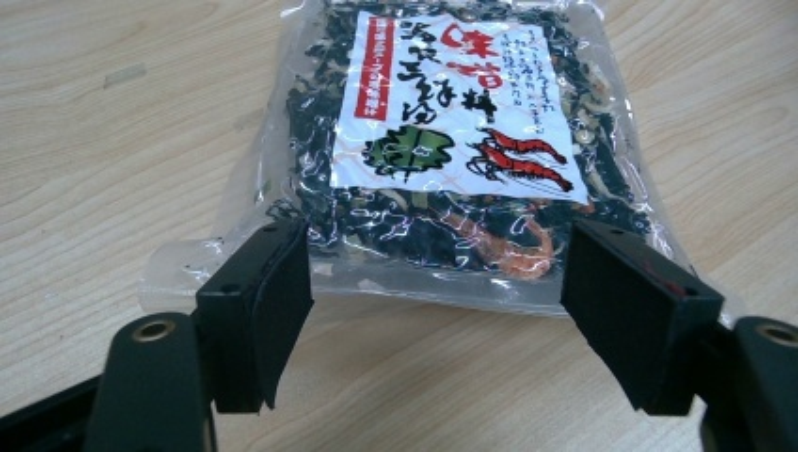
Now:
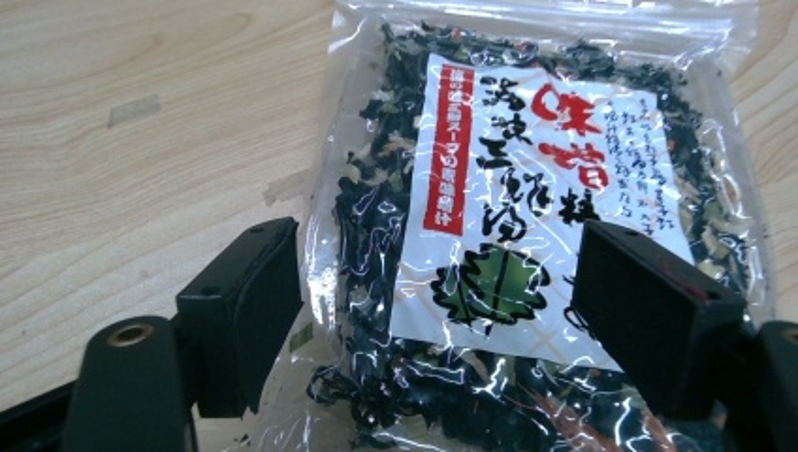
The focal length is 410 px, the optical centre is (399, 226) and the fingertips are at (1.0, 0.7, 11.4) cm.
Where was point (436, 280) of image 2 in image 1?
[365, 148]
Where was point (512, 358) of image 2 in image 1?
[425, 193]
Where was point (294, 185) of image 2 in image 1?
[258, 117]
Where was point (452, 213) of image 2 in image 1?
[377, 108]
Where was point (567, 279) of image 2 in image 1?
[468, 145]
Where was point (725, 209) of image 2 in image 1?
[596, 98]
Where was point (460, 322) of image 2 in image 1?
[384, 174]
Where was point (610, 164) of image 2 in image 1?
[504, 73]
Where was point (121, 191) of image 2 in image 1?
[117, 131]
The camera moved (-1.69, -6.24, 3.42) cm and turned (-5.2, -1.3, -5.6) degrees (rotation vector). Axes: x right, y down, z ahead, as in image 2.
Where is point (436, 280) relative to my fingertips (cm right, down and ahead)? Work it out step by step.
In image 1: (365, 148)
Lens distortion: small
Corrected for the turn = (365, 148) rotated by (5.2, 1.3, 5.6) degrees = (383, 106)
Disparity in y = 106 - 280 = -174 px
Pixels from centre = 106 - 226 = -120 px
Depth = (focal length * move down - pixels from centre * move ahead) / disparity = (410 * (-6.24) - (-120) * 3.42) / (-174) = (-2558.4 - (-410.4)) / (-174) = -2148 / (-174) = 12.3 cm
Right of the camera = (x - centre x) * depth / focal length = (436 - 399) * 12.3 / 410 = 1.1 cm
Down from the camera = (y - centre y) * depth / focal length = (280 - 226) * 12.3 / 410 = 1.6 cm
Offset = (right, down, depth) - fingertips = (1.1, 1.6, 12.3) - (1.0, 0.7, 11.4) = (0.1, 0.9, 0.9) cm
Between the fingers? maybe
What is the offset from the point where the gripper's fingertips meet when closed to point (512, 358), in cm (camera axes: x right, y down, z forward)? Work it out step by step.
In image 1: (425, 193)
Lens distortion: small
Corrected for the turn = (425, 193) rotated by (5.2, 1.3, 5.6) degrees = (440, 158)
Disparity in y = 158 - 358 = -200 px
Pixels from centre = 158 - 226 = -68 px
Depth = (focal length * move down - pixels from centre * move ahead) / disparity = (410 * (-6.24) - (-68) * 3.42) / (-200) = (-2558.4 - (-232.56)) / (-200) = -2325.84 / (-200) = 11.6 cm
Right of the camera = (x - centre x) * depth / focal length = (512 - 399) * 11.6 / 410 = 3.2 cm
Down from the camera = (y - centre y) * depth / focal length = (358 - 226) * 11.6 / 410 = 3.7 cm
Offset = (right, down, depth) - fingertips = (3.2, 3.7, 11.6) - (1.0, 0.7, 11.4) = (2.2, 3.0, 0.2) cm
Between the fingers? no
